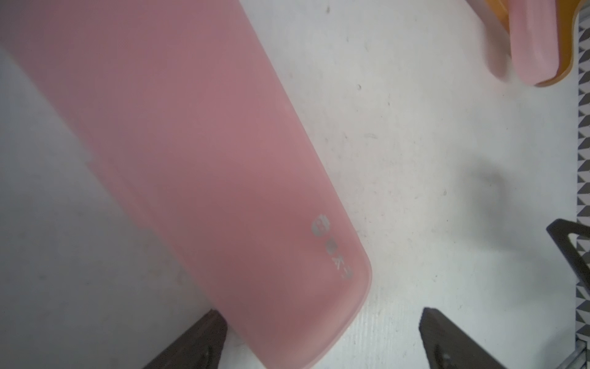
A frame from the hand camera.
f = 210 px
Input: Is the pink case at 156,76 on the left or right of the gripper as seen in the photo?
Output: left
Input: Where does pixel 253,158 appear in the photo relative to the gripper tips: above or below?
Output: above
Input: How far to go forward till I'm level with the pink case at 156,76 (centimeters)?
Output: 3.7
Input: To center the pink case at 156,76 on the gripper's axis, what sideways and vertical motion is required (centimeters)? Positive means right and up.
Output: -6.5, 9.1
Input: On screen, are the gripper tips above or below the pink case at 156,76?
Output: below
